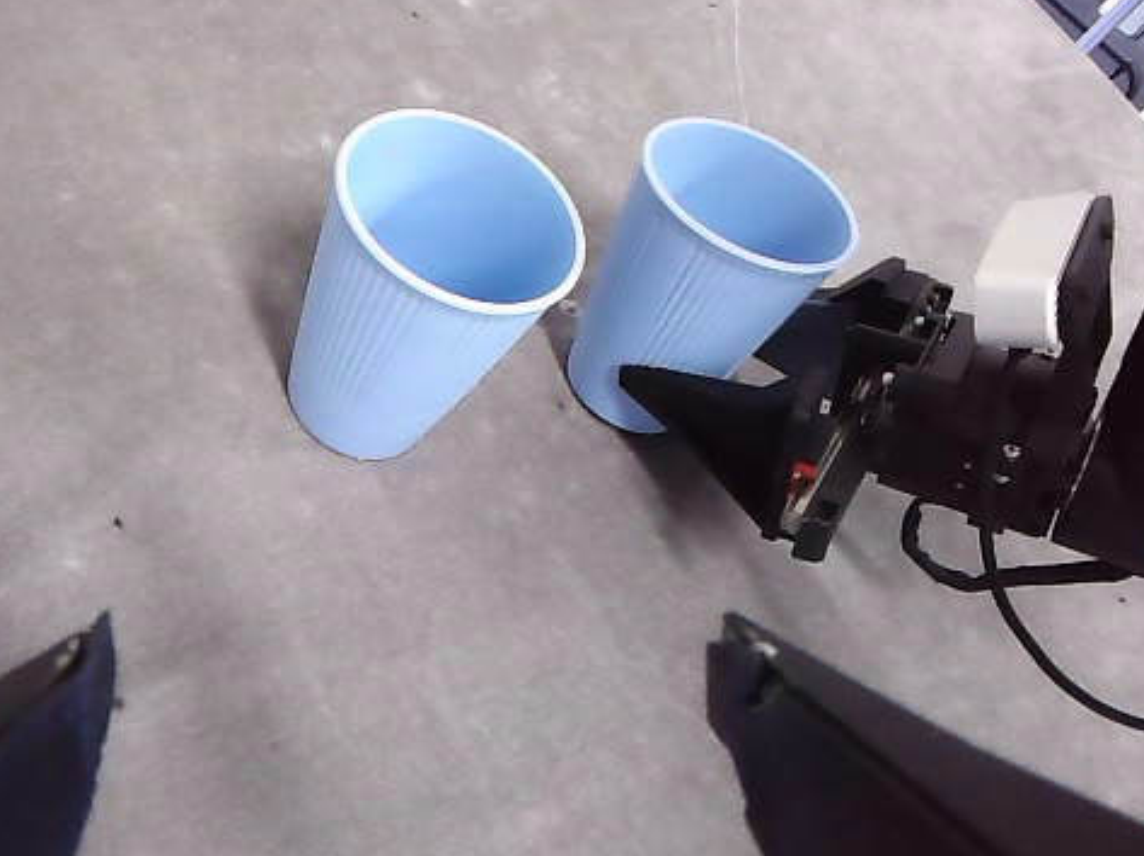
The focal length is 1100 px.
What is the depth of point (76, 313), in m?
0.40
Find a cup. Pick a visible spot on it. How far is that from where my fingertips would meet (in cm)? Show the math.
Where the fingertips would meet: pixel (414, 656), depth ≈ 13.3 cm
Cup: pixel (453, 238), depth ≈ 40.1 cm
Forward = object depth - fingertip depth = 40.1 - 13.3 = 26.8 cm
Right of the fingertips ≈ 1.4 cm
Down from the fingertips ≈ -9.9 cm
Distance = sqrt(forward^2 + right^2 + down^2) = sqrt(26.8^2 + 1.4^2 + (-9.9)^2) = 28.6 cm
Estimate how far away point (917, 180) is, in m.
0.67
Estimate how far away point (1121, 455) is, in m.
0.33
